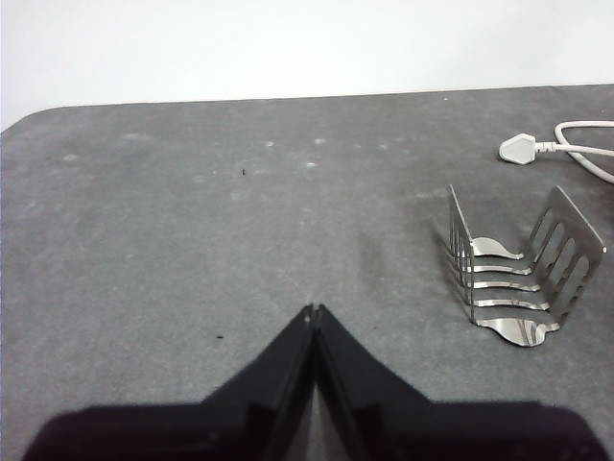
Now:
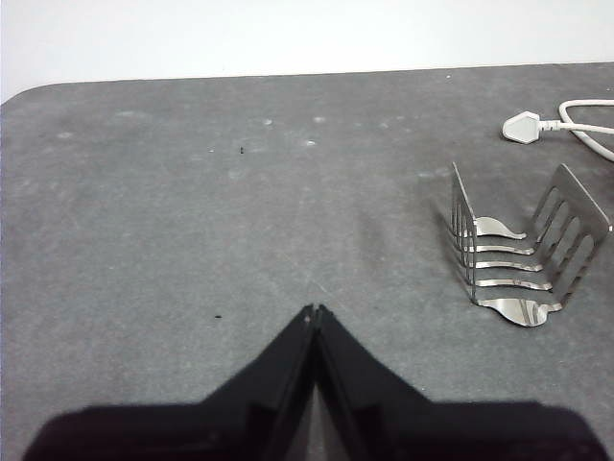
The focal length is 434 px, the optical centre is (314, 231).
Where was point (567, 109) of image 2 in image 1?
[563, 130]
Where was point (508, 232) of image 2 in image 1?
[506, 253]
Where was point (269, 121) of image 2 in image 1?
[270, 143]
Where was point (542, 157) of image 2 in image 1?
[538, 177]
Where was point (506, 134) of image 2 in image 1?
[502, 156]
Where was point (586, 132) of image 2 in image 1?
[582, 153]
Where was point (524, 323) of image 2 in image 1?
[522, 343]
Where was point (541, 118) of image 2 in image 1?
[537, 140]
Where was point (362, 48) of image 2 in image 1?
[361, 72]
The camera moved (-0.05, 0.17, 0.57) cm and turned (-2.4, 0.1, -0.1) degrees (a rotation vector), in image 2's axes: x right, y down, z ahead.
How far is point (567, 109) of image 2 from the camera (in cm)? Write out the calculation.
In image 1: (563, 130)
Lens distortion: small
Corrected for the turn = (563, 130) rotated by (2.4, -0.1, 0.1) degrees = (565, 111)
Shift in x = 565 - 567 = -2 px, too small to triangulate
Estimated depth ~ 56.3 cm
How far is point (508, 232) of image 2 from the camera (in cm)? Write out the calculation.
In image 1: (506, 253)
Lens distortion: small
Corrected for the turn = (506, 253) rotated by (2.4, -0.1, 0.1) degrees = (505, 235)
Shift in x = 505 - 508 = -3 px, too small to triangulate
Estimated depth ~ 34.0 cm
